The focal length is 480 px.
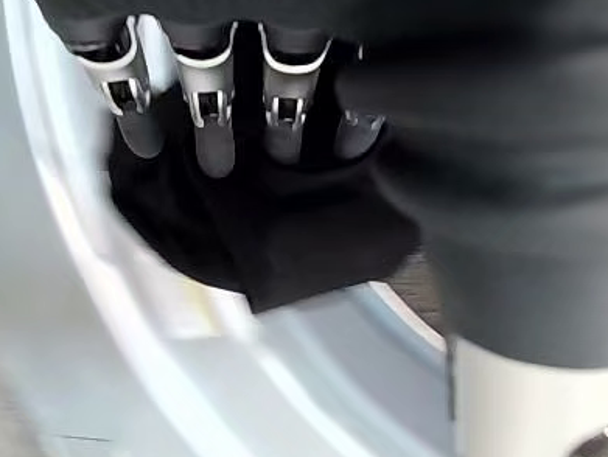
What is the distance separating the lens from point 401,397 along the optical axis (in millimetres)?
211

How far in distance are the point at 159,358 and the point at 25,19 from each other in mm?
176

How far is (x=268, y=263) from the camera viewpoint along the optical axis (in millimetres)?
167

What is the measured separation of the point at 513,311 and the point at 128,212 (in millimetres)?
155

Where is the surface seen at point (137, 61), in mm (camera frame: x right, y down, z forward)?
(-44, -44, 128)

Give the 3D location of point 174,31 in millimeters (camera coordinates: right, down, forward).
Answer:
(-30, -45, 111)

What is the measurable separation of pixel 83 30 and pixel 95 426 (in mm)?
289

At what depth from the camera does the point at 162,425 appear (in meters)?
0.27

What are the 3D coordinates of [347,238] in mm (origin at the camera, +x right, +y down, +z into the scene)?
(14, 4, 162)

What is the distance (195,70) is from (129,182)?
0.227ft

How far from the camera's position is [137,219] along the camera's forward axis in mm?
186

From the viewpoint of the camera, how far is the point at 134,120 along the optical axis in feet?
0.50

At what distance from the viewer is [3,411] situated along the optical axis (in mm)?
341

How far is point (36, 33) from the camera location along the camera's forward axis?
0.713ft

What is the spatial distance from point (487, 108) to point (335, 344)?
0.571ft

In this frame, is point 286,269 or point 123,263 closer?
point 286,269

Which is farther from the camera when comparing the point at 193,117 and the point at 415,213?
the point at 193,117

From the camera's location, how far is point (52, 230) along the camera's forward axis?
0.855ft

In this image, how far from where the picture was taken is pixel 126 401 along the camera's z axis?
0.926 feet

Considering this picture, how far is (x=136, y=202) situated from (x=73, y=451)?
0.26m

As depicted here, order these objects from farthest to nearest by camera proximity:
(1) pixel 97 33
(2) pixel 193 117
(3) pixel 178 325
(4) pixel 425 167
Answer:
(3) pixel 178 325, (2) pixel 193 117, (1) pixel 97 33, (4) pixel 425 167

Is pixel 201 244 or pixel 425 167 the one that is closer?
pixel 425 167

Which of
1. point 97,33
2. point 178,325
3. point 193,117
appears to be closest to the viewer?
point 97,33
